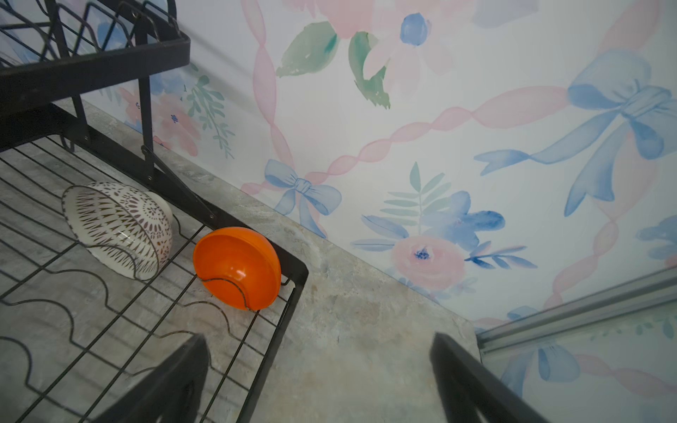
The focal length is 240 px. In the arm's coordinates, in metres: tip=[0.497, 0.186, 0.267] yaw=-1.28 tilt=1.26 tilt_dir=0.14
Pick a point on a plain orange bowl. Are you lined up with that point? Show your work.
Plain orange bowl: at (237, 267)
Going straight down, the gripper lands at: (220, 414)
Offset right in the picture ≈ -0.025 m (measured in the arm's xy plane; from this camera angle, the point appears right of the landing spot)
Offset up in the picture ≈ 0.137 m
Picture right, in the arm's axes = (cos(yaw), sin(yaw)) = (cos(-1.28), sin(-1.28)) = (0.287, -0.958)
Picture up, in the arm's axes = (-sin(yaw), cos(yaw)) = (0.958, 0.287)
Move = offset right * picture right + offset up * picture up = -0.025 * (0.287, -0.958) + 0.137 * (0.958, 0.287) = (0.124, 0.063) m
Goal = tip + move = (0.497, 0.186) + (0.124, 0.063) = (0.621, 0.249) m
Distance to move = sqrt(0.124^2 + 0.063^2) = 0.139 m
Lined up (within 0.02 m)? 0.139 >= 0.02, so no
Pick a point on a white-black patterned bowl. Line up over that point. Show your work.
White-black patterned bowl: at (117, 228)
Going straight down, the gripper lands at: (220, 414)
Offset right in the picture ≈ -0.171 m
Offset up in the picture ≈ 0.160 m
Picture right, in the arm's axes = (cos(yaw), sin(yaw)) = (cos(-1.28), sin(-1.28)) = (0.287, -0.958)
Picture up, in the arm's axes = (-sin(yaw), cos(yaw)) = (0.958, 0.287)
Move = offset right * picture right + offset up * picture up = -0.171 * (0.287, -0.958) + 0.160 * (0.958, 0.287) = (0.104, 0.210) m
Goal = tip + move = (0.497, 0.186) + (0.104, 0.210) = (0.601, 0.396) m
Distance to move = sqrt(0.104^2 + 0.210^2) = 0.234 m
Lined up before the move (within 0.02 m)? 0.234 >= 0.02, so no
